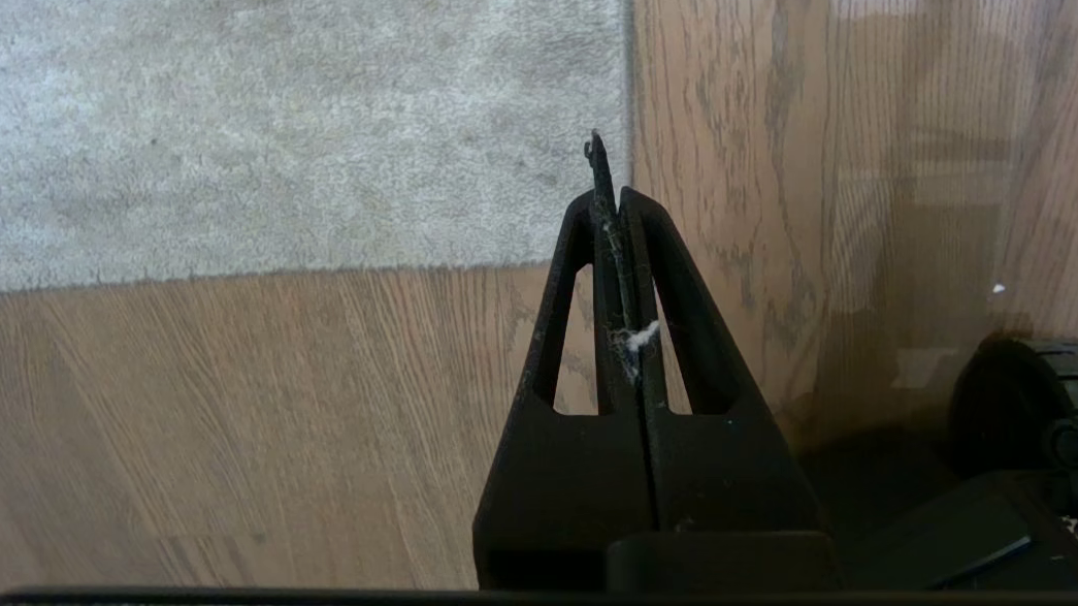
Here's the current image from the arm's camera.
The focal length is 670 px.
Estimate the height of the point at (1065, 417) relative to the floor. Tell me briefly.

Its height is 4.2 in.

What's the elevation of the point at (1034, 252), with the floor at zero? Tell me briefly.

It's 0.0 in up.

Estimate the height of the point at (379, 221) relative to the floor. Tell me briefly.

It's 0.7 in up.

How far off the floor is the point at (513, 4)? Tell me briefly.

Its height is 0.6 in.

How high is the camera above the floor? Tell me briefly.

The camera is at 17.9 in.

